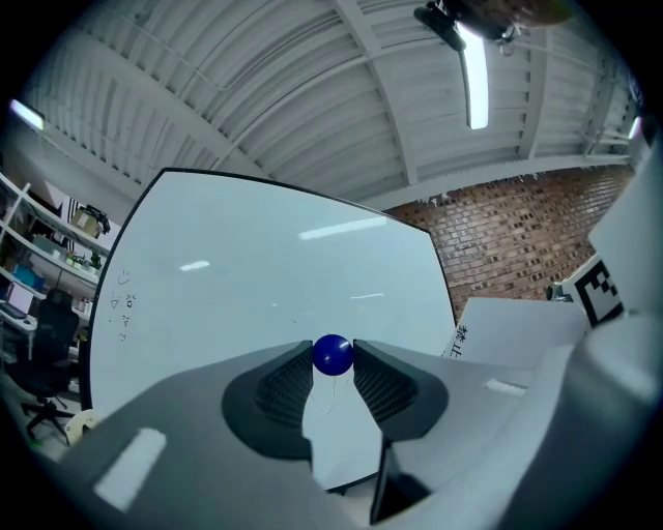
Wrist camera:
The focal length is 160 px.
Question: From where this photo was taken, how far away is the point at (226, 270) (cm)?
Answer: Roughly 30.7 centimeters from the viewpoint.

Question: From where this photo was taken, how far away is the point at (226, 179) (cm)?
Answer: Roughly 38.8 centimeters from the viewpoint.

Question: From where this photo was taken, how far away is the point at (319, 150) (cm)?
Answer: Roughly 138.8 centimeters from the viewpoint.

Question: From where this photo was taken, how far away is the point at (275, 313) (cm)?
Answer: Roughly 31.7 centimeters from the viewpoint.

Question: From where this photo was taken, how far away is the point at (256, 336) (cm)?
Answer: Roughly 28.4 centimeters from the viewpoint.

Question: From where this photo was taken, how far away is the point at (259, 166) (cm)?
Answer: Roughly 148.4 centimeters from the viewpoint.

